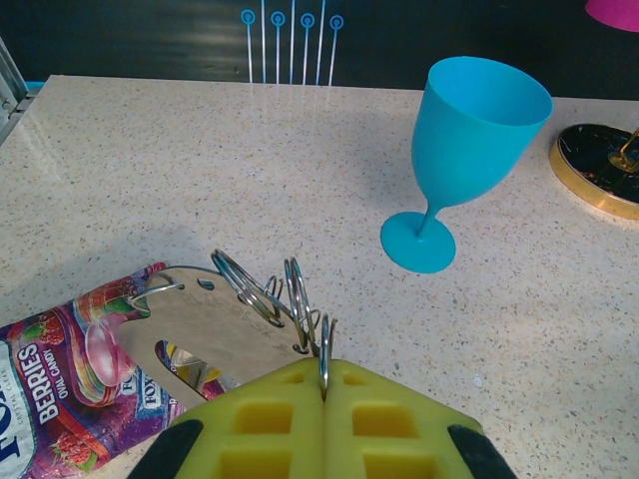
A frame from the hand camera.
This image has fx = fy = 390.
To slide the purple berry candy packet located at (x=55, y=375) toward the blue goblet, which way should I push it, right or left, from the camera's view? -> right
Splitting the picture with one vertical line so the purple berry candy packet located at (x=55, y=375) and the blue goblet land on different sides, which side gets the purple berry candy packet located at (x=55, y=375): right or left? -> left
If a printer prints this photo starting from its bottom edge, which of the purple berry candy packet located at (x=55, y=375) or the blue goblet gets printed first? -> the purple berry candy packet
If y increases upward from the bottom of the image, is the y of the purple berry candy packet located at (x=55, y=375) minus the y of the blue goblet negative or positive? -> negative
